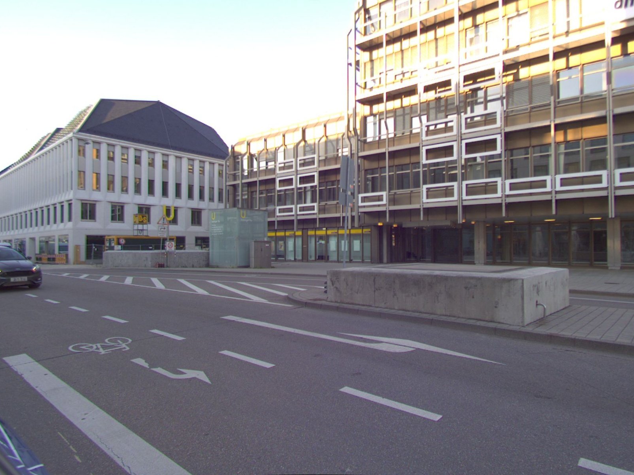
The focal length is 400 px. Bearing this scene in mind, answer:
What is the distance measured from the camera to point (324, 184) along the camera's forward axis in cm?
3602

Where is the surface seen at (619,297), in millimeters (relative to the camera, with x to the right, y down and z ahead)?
(9015, 1737, 11816)

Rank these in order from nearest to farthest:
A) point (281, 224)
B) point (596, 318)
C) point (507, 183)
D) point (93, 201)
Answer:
point (596, 318) → point (507, 183) → point (281, 224) → point (93, 201)

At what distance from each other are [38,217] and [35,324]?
51.0 meters

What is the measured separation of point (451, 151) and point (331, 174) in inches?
458

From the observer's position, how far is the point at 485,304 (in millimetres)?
6273

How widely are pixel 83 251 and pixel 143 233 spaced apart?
21.3ft

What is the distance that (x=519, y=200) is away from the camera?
22.3 metres

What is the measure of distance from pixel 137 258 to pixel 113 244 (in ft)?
37.7

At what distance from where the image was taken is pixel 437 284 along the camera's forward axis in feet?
22.4

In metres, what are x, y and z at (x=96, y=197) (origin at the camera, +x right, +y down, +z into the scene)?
(-23.50, -4.13, 42.00)

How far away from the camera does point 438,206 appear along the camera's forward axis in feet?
82.6

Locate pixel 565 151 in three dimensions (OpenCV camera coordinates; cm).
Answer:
(1385, -465, 2206)

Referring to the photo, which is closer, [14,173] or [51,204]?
[51,204]

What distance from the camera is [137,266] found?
27.7m

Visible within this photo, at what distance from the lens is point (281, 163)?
3710 centimetres

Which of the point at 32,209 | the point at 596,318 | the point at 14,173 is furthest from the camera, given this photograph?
the point at 14,173

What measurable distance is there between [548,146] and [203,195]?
4057cm

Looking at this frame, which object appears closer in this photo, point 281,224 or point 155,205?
point 281,224

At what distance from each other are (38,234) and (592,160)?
188ft

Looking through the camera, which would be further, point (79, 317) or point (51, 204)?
point (51, 204)

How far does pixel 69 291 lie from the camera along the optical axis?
1239cm

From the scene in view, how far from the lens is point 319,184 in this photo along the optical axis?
36.0m
